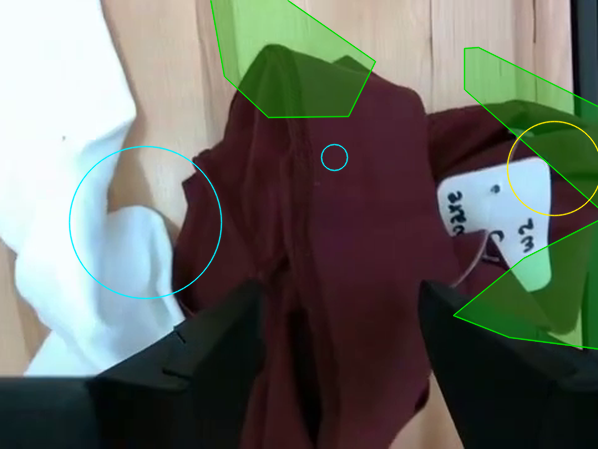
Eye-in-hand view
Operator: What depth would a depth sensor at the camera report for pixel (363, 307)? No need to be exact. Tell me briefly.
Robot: Looks like 114mm.
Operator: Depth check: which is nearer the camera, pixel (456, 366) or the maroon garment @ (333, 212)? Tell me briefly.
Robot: It looks like pixel (456, 366) is nearer.
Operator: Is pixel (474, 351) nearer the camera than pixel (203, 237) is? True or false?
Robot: true
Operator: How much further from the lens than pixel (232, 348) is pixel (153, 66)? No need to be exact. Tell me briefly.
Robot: It's 81mm deeper.
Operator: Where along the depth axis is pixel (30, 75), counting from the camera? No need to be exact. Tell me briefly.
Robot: Maybe 153mm.
